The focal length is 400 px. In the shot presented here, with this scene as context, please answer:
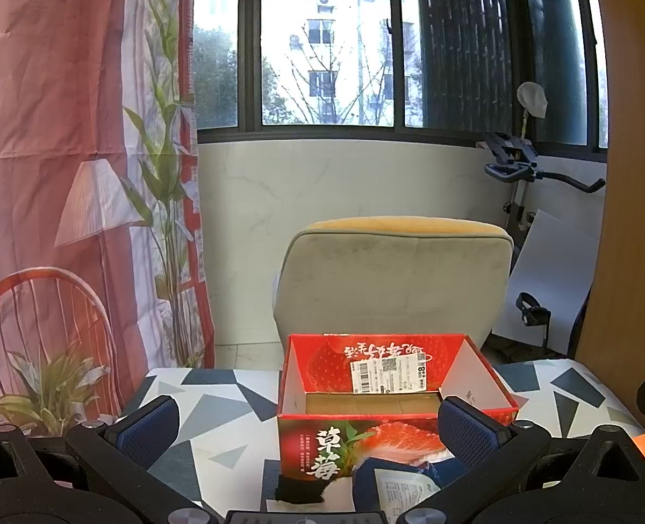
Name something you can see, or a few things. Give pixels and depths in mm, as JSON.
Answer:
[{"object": "paper tag", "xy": [395, 486], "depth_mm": 322}, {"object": "table", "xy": [218, 416], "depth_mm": 629}, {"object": "open red strawberry box", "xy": [320, 448], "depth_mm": 451}, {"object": "grey padded chair", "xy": [393, 286], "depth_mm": 686}]

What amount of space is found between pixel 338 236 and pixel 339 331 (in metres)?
0.203

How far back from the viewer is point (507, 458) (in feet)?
0.244

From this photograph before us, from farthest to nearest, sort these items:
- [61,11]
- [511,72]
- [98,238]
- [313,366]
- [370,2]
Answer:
[511,72], [370,2], [313,366], [98,238], [61,11]

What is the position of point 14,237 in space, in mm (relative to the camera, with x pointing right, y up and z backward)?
(-369, 40, -381)

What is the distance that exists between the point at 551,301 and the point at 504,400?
3.383 feet

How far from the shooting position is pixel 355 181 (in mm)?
1857

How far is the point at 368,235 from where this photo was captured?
636 millimetres

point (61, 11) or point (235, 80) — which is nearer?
point (61, 11)

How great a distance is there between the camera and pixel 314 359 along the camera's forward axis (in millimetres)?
661

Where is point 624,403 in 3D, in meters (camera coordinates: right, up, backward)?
(0.651, -0.279, -0.640)

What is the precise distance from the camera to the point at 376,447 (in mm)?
449

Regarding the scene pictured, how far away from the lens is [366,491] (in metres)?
0.319

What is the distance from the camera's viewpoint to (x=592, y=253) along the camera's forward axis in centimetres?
135.3

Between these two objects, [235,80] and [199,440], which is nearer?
[199,440]

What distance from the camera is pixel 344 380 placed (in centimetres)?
66.9

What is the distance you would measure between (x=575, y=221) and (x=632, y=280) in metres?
0.958

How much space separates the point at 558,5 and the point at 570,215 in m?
1.217
